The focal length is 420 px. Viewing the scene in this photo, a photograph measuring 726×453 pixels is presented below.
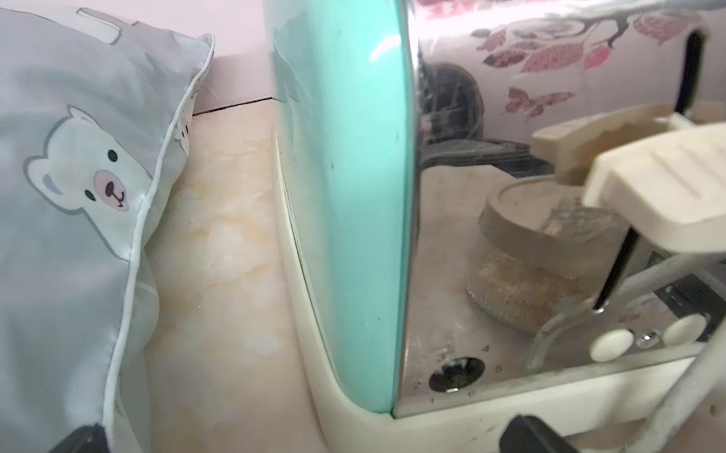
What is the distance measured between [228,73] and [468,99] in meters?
0.37

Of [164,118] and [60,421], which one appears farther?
[164,118]

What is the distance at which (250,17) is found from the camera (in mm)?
389

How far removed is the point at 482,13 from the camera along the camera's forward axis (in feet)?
0.32

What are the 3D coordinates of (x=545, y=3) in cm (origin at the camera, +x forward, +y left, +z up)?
(9.9, -4.0, 4.7)

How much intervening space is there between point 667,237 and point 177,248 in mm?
273

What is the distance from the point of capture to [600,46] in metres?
0.10

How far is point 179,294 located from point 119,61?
141 millimetres

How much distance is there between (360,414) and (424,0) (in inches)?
5.15

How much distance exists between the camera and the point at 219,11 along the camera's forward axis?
37.6cm

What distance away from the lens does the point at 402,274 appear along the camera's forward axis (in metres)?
0.12

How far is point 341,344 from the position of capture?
148mm

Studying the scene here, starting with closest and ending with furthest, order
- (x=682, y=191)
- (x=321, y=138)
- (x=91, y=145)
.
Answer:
1. (x=682, y=191)
2. (x=321, y=138)
3. (x=91, y=145)

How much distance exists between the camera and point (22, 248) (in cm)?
12.9

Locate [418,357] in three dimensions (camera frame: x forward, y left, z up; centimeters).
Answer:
(14.4, -1.7, -4.0)

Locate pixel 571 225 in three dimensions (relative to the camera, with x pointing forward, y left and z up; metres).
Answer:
(0.124, -0.056, 0.000)

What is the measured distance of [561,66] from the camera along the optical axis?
10.2 cm

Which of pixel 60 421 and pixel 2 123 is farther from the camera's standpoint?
pixel 2 123

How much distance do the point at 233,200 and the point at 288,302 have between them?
11.2 cm

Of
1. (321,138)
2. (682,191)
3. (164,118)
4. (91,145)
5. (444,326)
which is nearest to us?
(682,191)

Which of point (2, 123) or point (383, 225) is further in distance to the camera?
point (2, 123)

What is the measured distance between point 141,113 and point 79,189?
0.09 meters

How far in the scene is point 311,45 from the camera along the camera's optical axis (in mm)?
109
